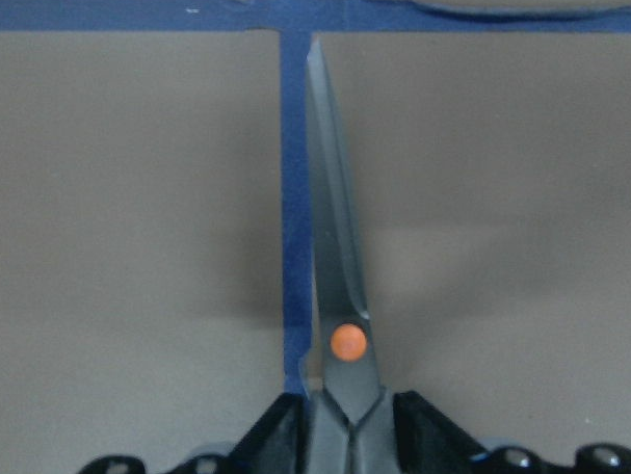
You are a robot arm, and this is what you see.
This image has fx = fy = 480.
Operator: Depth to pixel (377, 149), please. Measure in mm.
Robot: Approximately 156 millimeters
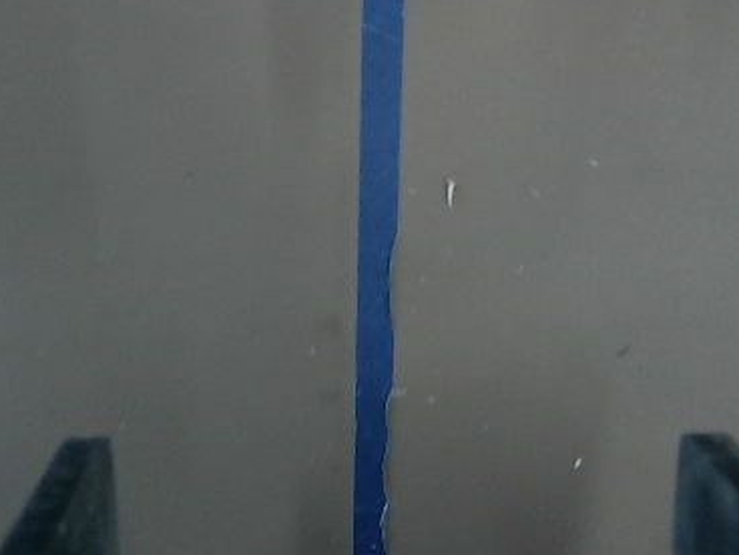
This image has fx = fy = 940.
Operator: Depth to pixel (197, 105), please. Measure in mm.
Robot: Approximately 216 millimeters
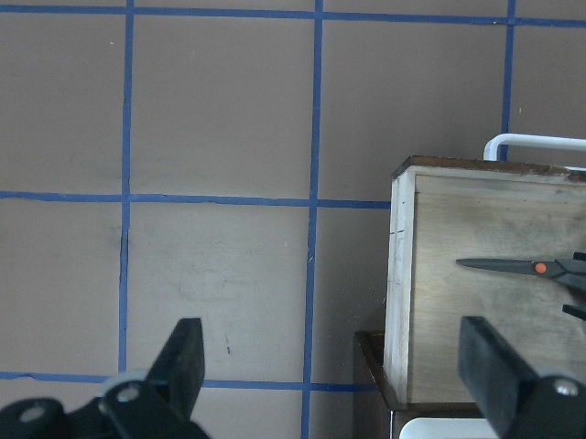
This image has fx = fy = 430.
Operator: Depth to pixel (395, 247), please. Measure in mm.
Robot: Approximately 422 millimeters
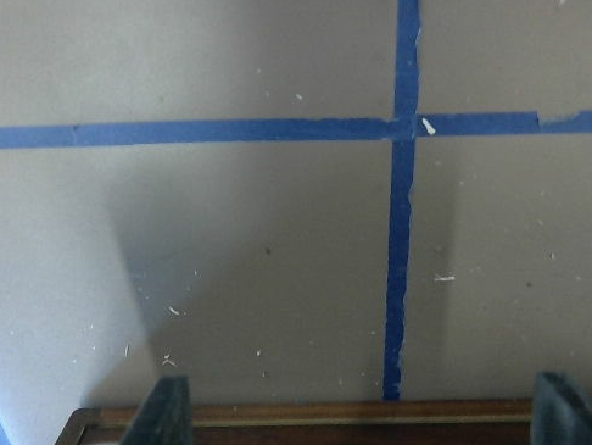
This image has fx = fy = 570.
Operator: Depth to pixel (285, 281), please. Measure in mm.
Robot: Approximately 283 millimeters
